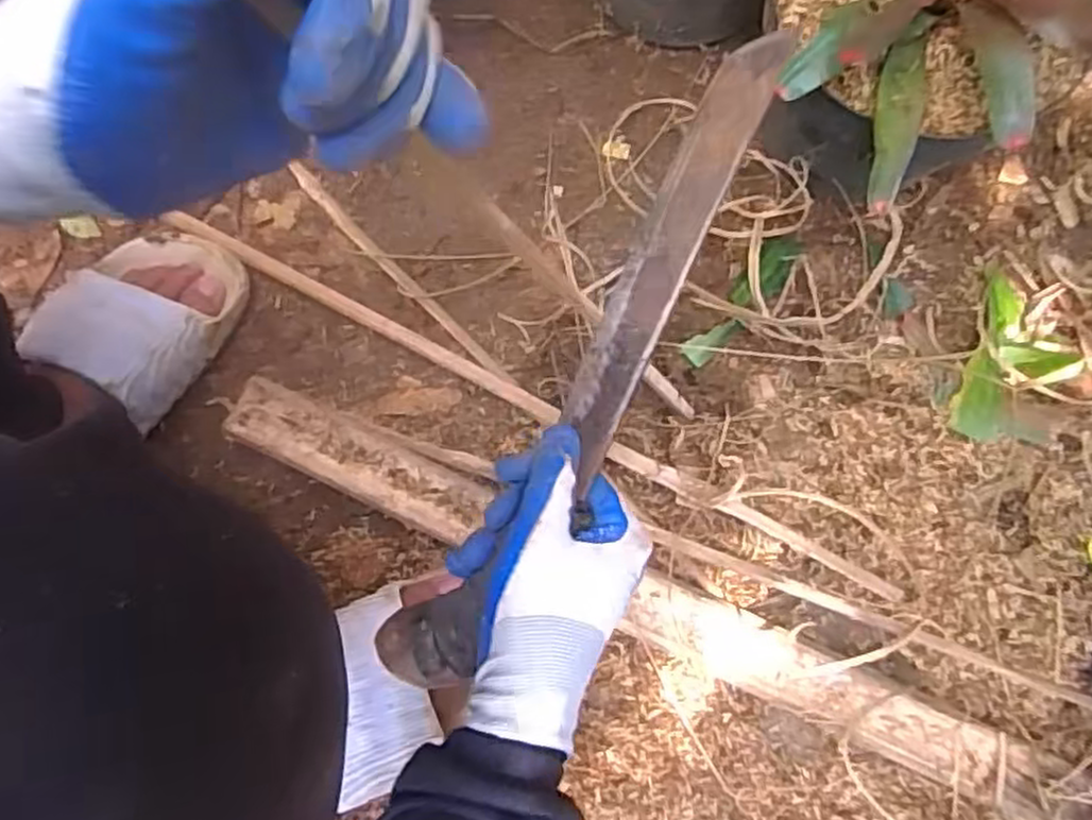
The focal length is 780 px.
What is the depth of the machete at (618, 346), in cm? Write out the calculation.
Edge pixels: (793, 40), (411, 680)
Real size ≈ 39.7 cm
Apparent size = √((793 - 411)² + (680 - 40)²) = 745 px
Distance = focal length · real size / apparent size = 780 · 39.7 / 745 = 41.6 cm
